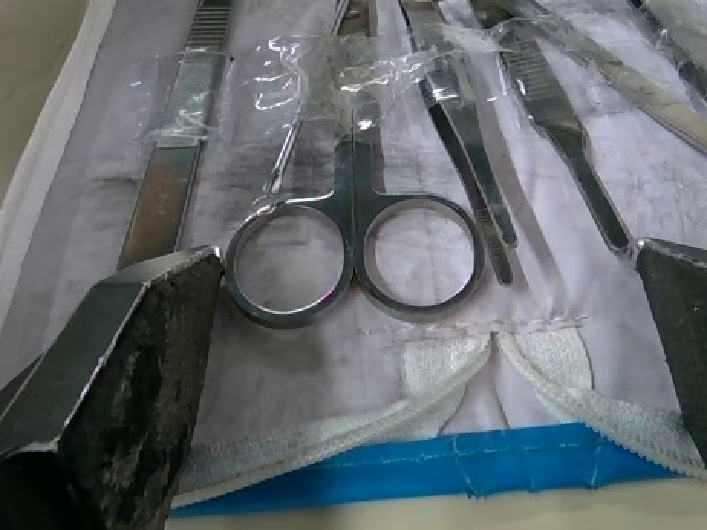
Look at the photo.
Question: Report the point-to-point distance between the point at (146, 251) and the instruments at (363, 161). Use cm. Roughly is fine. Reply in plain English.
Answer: About 4 centimeters.

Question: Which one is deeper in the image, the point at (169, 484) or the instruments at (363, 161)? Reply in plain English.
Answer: That would be the instruments at (363, 161).

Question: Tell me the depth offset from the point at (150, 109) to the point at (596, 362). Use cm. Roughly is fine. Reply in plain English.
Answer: Looks like -3 centimeters.

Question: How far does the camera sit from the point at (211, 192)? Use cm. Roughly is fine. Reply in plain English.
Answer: 11 centimeters or so.

